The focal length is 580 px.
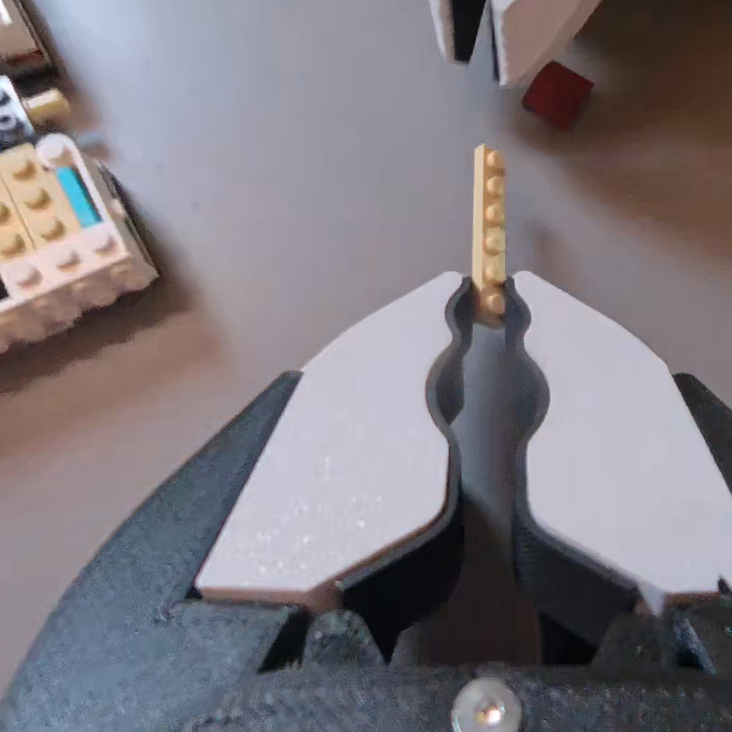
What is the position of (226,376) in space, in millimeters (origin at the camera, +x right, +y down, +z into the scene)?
(-32, 1, 155)

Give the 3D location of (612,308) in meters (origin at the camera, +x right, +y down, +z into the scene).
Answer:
(0.069, -0.016, 0.150)

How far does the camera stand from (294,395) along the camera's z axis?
0.10 metres

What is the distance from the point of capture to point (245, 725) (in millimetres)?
55

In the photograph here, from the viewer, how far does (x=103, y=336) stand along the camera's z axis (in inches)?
6.23

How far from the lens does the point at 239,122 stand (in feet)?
0.54

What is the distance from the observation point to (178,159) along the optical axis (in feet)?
0.54

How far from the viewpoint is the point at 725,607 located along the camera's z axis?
0.06 meters

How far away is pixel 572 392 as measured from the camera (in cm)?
8.7

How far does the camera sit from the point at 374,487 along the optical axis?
0.08 metres

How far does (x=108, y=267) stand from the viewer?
140 mm
